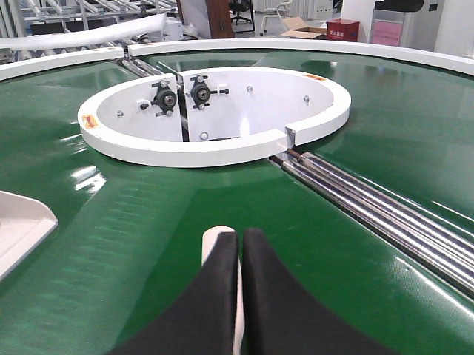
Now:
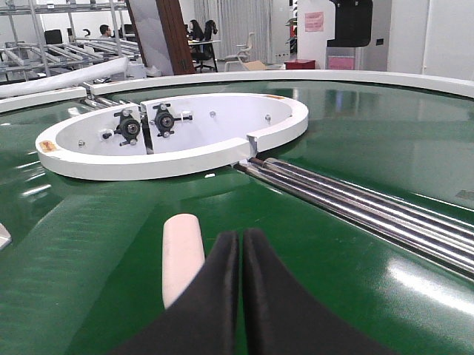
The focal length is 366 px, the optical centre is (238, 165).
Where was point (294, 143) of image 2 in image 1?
[333, 136]
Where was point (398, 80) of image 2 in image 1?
[446, 64]
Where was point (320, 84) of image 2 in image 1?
[363, 59]
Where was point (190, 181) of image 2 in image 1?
[225, 172]
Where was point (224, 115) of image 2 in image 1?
[261, 90]
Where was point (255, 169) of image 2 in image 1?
[292, 165]
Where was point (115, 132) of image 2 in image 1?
[152, 102]
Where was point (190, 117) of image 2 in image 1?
[227, 91]
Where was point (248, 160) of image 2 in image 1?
[284, 152]
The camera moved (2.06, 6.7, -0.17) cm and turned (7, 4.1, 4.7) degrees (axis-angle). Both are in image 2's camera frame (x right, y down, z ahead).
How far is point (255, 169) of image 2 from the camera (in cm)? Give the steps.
Same point in image 1: (292, 165)
Lens distortion: small
Without the rotation = (292, 165) rotated by (-7, -4.1, -4.7) degrees = (267, 206)
Disparity in y = 206 - 169 = 37 px
Pixels from centre = 206 - 165 = 41 px
Depth = (focal length * move down - pixels from centre * move ahead) / disparity = (366 * 6.7 - 41 * (-0.17)) / 37 = (2452.2 - (-6.97)) / 37 = 2459.17 / 37 = 66.5 cm
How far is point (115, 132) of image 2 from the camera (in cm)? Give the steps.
Same point in image 1: (152, 102)
Lens distortion: small
Without the rotation = (152, 102) rotated by (-7, -4.1, -4.7) degrees = (122, 155)
Disparity in y = 155 - 132 = 23 px
Pixels from centre = 155 - 165 = -10 px
Depth = (focal length * move down - pixels from centre * move ahead) / disparity = (366 * 6.7 - (-10) * (-0.17)) / 23 = (2452.2 - 1.7) / 23 = 2450.5 / 23 = 106.5 cm
